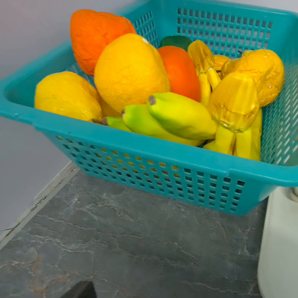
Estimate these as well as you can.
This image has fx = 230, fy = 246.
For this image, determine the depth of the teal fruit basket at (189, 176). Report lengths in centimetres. 18.1 cm
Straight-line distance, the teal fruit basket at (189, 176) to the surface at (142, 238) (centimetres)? 8.0 cm
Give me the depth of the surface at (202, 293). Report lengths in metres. 0.175 m
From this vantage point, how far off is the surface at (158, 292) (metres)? 0.183 m
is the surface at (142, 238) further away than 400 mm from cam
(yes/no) no
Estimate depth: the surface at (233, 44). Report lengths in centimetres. 38.7 cm
